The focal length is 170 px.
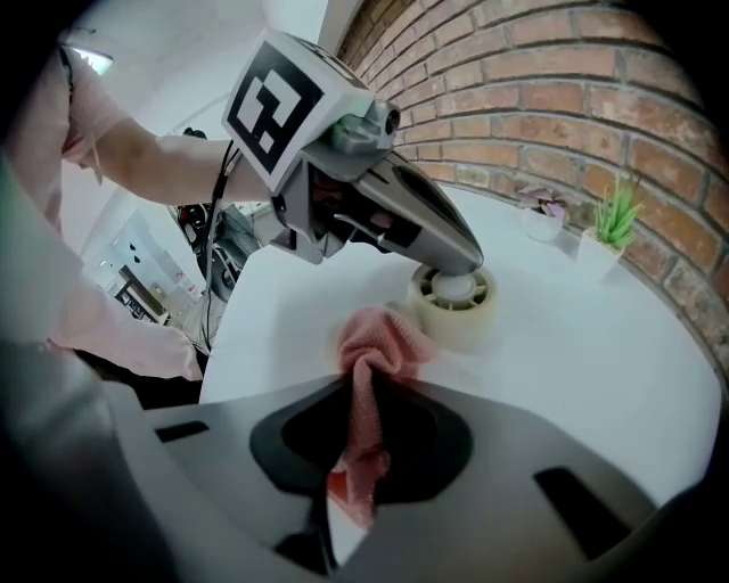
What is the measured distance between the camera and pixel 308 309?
0.207 m

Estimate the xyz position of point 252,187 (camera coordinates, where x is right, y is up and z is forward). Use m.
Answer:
(-0.100, 0.090, 0.124)

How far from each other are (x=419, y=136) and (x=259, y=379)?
2.254 feet

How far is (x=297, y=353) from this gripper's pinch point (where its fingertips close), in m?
0.084

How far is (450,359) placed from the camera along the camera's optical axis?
0.122 meters

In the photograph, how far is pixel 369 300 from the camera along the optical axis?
0.191 m

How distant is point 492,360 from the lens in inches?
4.31

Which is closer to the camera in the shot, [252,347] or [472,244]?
[472,244]

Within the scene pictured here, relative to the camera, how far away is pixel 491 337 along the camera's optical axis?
0.122 metres

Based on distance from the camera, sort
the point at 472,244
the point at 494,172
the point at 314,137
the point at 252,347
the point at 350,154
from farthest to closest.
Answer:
the point at 494,172 > the point at 252,347 > the point at 472,244 > the point at 350,154 > the point at 314,137

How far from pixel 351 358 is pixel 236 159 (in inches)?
7.25

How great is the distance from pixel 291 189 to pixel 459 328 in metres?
0.148

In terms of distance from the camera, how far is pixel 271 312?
22.2cm

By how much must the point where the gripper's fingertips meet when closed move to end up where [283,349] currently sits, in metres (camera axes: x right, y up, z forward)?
(-0.082, -0.013, 0.065)

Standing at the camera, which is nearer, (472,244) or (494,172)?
(472,244)

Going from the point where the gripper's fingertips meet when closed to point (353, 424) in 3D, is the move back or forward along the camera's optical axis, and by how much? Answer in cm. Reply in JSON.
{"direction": "back", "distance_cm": 3.6}

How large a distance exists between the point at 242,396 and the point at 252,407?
0.073 feet

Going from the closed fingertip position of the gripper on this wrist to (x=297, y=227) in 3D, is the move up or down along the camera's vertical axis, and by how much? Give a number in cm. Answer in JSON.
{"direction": "up", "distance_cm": 9.6}

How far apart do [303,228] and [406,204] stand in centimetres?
7.0

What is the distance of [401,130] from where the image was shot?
0.471m

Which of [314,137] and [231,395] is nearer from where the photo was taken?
[314,137]

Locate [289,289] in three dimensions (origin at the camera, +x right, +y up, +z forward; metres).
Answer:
(-0.114, -0.002, 0.249)

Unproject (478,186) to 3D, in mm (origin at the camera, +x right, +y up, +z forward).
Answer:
(274, 245, 331)

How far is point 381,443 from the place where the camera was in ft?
0.229

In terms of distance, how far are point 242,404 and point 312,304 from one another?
138 mm

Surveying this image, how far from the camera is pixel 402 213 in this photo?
10.2 cm

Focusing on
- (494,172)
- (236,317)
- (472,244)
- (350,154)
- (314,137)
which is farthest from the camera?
(494,172)
